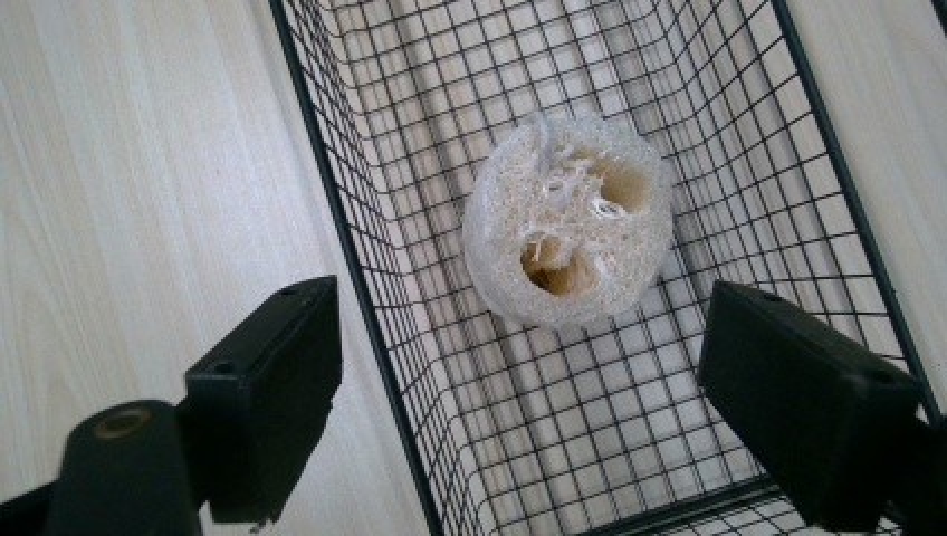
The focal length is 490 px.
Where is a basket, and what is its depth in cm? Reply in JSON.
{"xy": [566, 438], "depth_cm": 21.4}
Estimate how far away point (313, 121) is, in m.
0.14
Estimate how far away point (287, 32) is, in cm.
14.6
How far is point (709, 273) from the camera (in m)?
0.22
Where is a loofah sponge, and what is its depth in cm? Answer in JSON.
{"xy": [566, 215], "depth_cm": 13.8}
